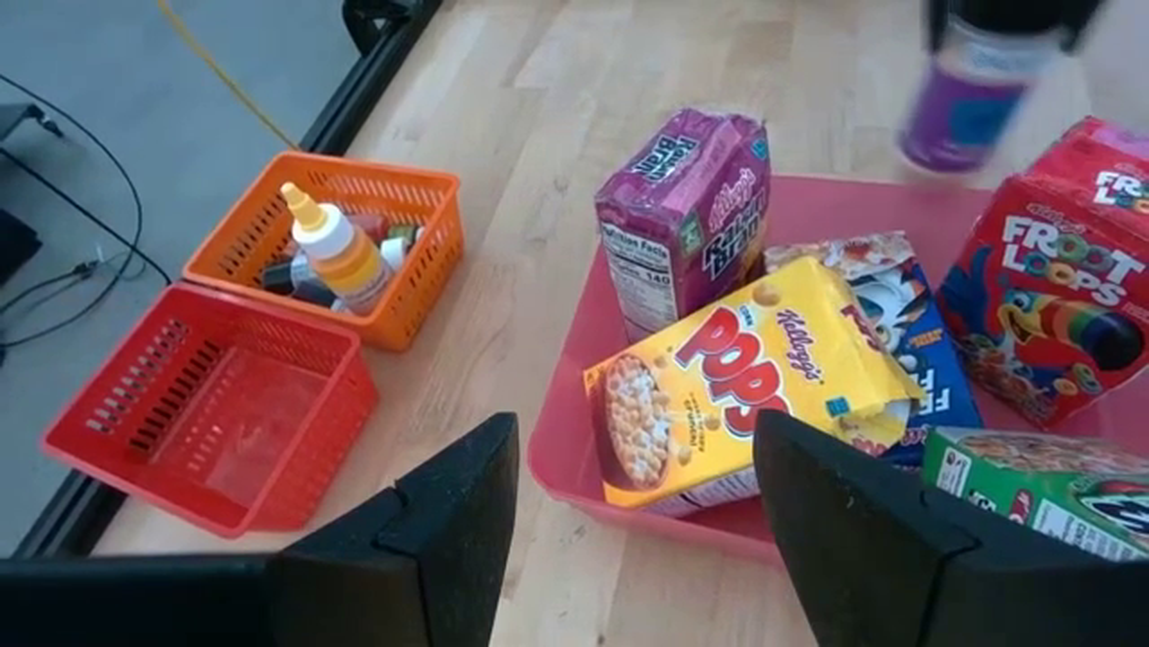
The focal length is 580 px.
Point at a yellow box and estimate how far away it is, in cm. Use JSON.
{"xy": [745, 385], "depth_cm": 23.3}
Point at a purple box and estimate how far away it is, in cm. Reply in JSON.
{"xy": [681, 187], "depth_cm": 23.0}
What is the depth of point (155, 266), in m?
1.725
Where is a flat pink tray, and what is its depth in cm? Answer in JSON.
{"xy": [564, 412], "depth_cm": 27.3}
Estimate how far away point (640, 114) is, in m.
0.442
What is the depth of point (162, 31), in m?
2.533
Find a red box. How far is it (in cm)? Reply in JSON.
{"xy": [1060, 297], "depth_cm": 22.1}
